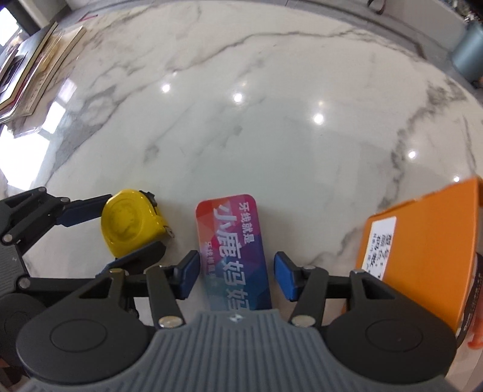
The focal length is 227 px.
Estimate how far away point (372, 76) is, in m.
0.21
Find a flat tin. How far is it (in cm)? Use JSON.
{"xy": [234, 250], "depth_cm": 13.2}
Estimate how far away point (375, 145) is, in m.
0.19
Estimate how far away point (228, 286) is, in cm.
12.7
